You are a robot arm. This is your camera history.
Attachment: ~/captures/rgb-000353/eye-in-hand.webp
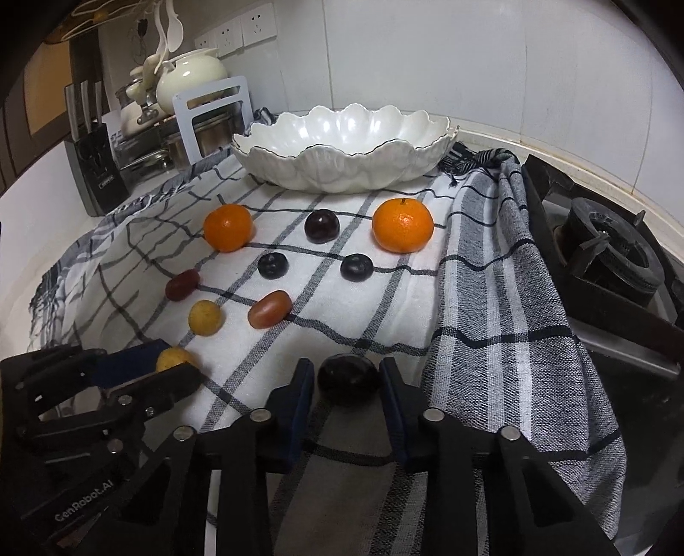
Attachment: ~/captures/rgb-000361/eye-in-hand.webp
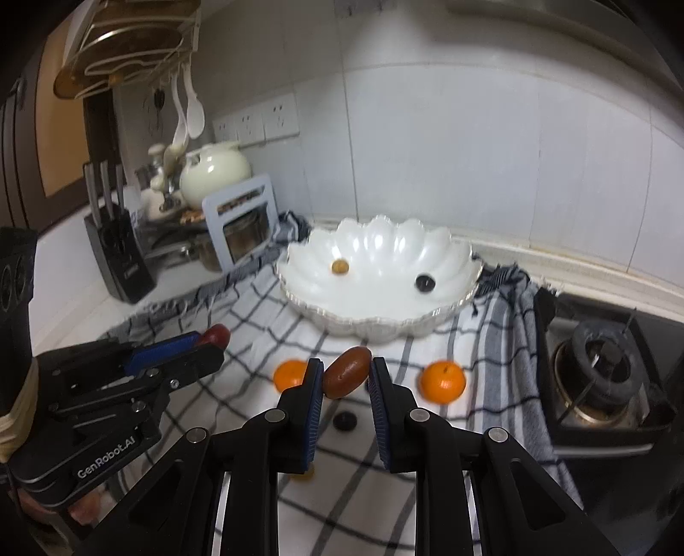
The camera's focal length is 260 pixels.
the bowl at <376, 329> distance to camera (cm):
25.9
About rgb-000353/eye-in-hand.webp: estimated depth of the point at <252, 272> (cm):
19.3
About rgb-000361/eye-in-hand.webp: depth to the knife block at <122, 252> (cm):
40.5
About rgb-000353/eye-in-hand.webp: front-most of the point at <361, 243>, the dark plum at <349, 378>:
dark plum at <349, 378>
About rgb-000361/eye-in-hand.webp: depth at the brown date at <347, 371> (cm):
11.6
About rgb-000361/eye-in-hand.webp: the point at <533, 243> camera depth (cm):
38.1
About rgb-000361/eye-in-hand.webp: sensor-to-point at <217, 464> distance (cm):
6.1
